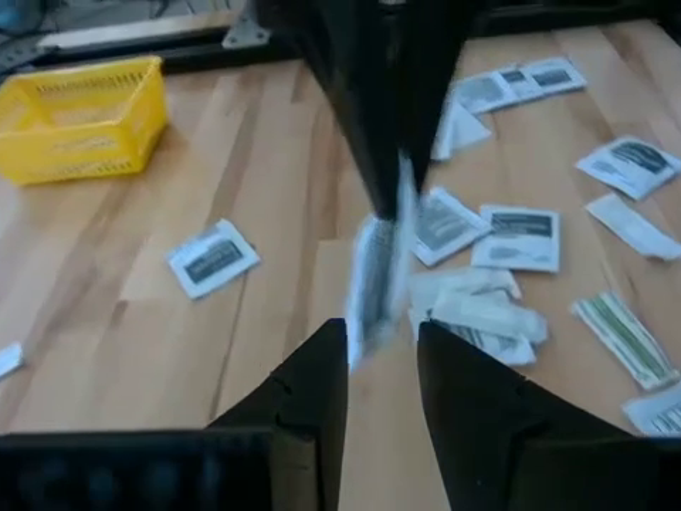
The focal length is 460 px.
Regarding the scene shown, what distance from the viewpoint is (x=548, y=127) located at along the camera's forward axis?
358 millimetres

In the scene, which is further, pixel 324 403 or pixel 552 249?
pixel 552 249

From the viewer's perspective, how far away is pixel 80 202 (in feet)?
1.251

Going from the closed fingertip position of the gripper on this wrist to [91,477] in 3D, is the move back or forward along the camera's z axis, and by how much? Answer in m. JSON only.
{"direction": "back", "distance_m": 0.073}

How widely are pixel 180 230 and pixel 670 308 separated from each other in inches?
12.26

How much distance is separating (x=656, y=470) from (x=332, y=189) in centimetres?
31.8

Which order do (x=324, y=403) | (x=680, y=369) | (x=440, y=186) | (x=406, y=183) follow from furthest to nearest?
(x=440, y=186)
(x=680, y=369)
(x=406, y=183)
(x=324, y=403)

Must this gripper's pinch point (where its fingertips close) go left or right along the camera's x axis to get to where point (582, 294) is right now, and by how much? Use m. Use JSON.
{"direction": "right", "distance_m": 0.123}

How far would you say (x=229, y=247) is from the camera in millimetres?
317

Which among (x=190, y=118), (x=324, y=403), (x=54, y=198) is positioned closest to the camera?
(x=324, y=403)

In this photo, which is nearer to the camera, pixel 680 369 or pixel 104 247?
pixel 680 369

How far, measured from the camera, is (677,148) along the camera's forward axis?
0.319 meters

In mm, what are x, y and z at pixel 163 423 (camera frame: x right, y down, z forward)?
(-92, 87, 237)

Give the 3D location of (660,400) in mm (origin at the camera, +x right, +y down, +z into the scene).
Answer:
(146, 66, 206)

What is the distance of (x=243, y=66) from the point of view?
508 mm

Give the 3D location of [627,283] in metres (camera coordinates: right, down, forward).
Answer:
(0.160, 0.015, 0.253)

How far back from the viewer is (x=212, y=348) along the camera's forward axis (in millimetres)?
265

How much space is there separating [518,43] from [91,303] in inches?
17.51

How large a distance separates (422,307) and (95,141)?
0.947 ft

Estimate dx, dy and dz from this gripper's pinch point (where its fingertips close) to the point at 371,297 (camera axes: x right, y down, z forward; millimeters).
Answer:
(-3, -10, 4)

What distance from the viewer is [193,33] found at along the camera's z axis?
0.540 meters

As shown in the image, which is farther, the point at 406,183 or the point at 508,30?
the point at 508,30

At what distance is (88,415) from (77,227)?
0.171 metres

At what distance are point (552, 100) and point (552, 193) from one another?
120mm

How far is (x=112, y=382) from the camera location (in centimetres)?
25.9

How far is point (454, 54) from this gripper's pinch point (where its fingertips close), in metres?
0.071

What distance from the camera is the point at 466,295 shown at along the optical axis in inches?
10.28
